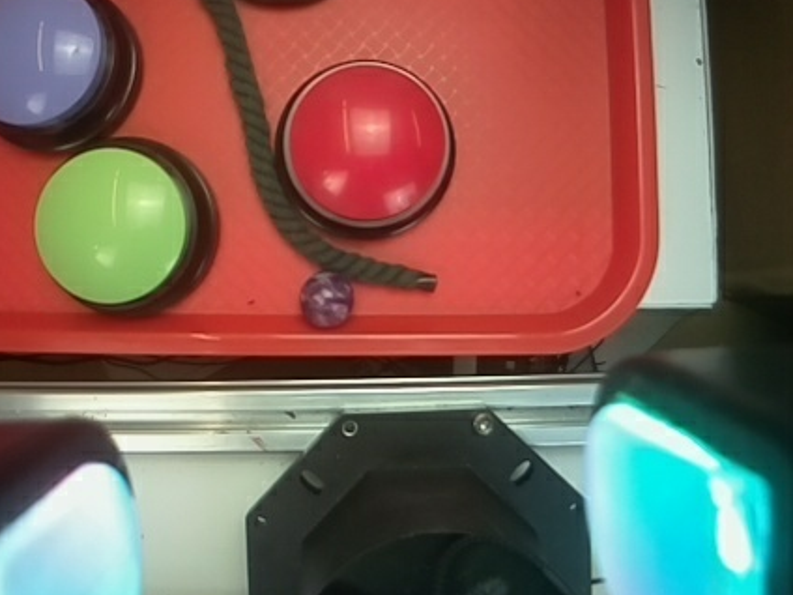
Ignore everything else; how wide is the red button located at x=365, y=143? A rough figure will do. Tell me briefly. It's about 8 centimetres across.
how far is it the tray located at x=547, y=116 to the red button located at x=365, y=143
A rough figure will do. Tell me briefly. Estimated: 10 centimetres.
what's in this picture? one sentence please a robot gripper's view of a tray holding several round, dome-topped buttons, a length of dark rope and a small purple marbled ball.
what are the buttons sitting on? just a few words a red plastic tray
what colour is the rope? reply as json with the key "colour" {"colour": "dark green"}
